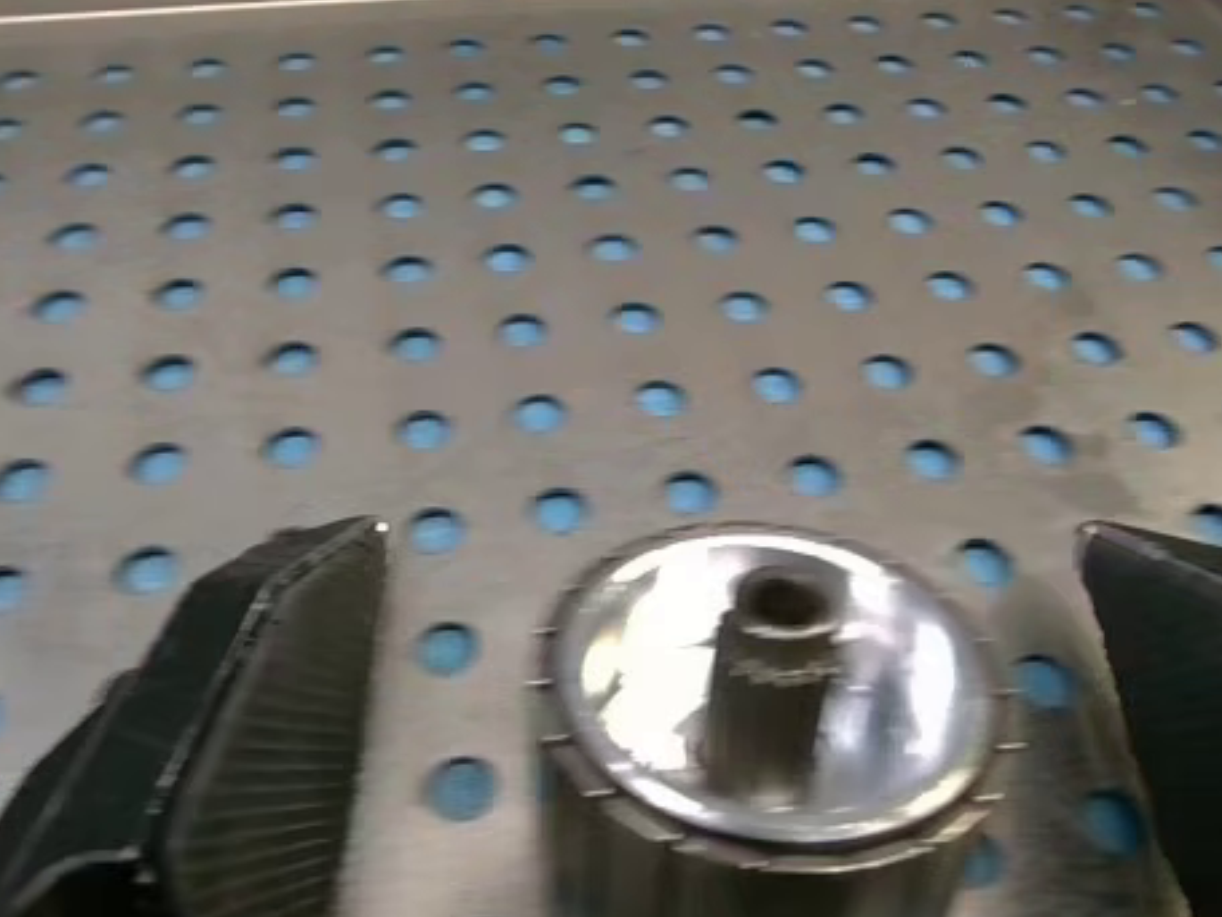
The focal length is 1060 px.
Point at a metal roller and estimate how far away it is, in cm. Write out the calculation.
Position in the image: (773, 714)
Edge pixels: (546, 801), (994, 766)
Size in pixels = sqrt((994 - 546)^2 + (801 - 766)^2) = 449 px
True size ≈ 3.0 cm
Depth = focal length * true size / size in pixels = 1060 * 3.0 / 449 = 7.1 cm
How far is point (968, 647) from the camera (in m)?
0.075
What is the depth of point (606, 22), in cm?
19.0
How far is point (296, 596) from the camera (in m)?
0.081
